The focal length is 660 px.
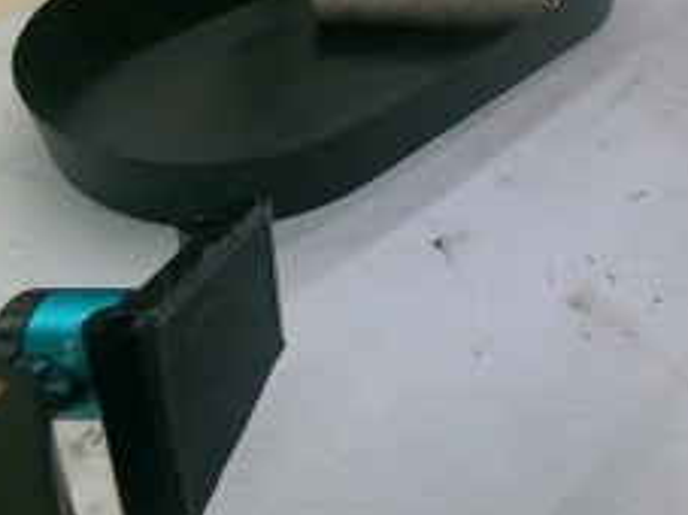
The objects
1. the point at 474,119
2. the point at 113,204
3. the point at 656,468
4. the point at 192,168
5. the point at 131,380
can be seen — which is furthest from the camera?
the point at 474,119

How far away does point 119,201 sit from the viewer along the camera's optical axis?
238 millimetres

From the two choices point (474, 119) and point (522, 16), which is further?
point (522, 16)

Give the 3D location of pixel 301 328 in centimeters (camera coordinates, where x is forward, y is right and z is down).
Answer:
(20.7, -1.2, 2.2)

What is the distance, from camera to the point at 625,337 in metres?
0.195

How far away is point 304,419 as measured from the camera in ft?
0.615

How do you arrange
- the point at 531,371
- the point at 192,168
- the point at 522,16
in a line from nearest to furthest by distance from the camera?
the point at 531,371
the point at 192,168
the point at 522,16

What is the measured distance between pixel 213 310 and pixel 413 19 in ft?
0.797

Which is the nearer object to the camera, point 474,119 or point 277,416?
point 277,416

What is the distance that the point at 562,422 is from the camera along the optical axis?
17.9cm

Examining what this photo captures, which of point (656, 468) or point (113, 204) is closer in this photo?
point (656, 468)

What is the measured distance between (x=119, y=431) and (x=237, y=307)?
0.024m

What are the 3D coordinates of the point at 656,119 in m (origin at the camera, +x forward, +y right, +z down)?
(0.260, 0.132, -0.059)

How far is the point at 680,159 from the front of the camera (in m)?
0.244

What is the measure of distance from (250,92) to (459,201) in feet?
0.345

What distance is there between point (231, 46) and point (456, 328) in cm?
17.7

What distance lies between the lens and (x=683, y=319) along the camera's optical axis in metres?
0.197

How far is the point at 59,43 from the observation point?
282 mm

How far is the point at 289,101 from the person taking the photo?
278mm

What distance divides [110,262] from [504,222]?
0.132 m

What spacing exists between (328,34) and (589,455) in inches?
8.73

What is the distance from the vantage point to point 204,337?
0.279 feet

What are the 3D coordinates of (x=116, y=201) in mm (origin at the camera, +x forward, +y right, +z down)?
(238, -75, -19)
